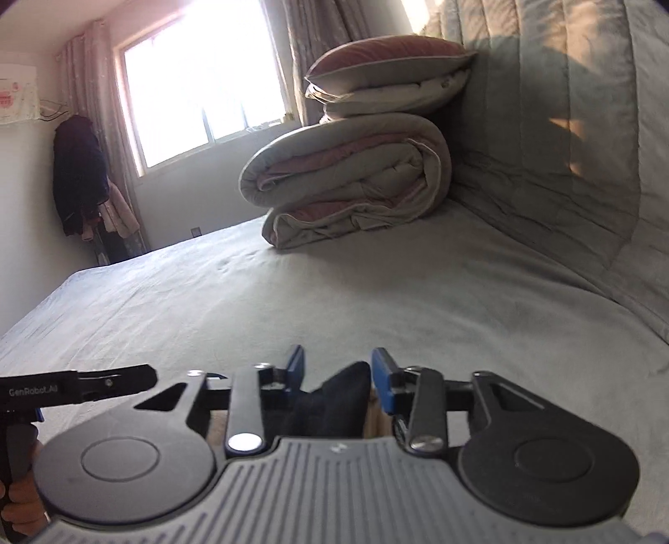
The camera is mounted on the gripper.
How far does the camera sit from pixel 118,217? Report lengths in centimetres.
about 201.4 centimetres
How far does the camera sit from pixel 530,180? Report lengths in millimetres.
about 438 millimetres
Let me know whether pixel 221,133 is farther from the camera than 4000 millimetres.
no
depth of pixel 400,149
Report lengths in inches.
about 25.7 inches
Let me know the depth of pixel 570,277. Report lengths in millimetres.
about 296 millimetres
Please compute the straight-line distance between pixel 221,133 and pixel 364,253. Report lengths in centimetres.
about 214.6 centimetres
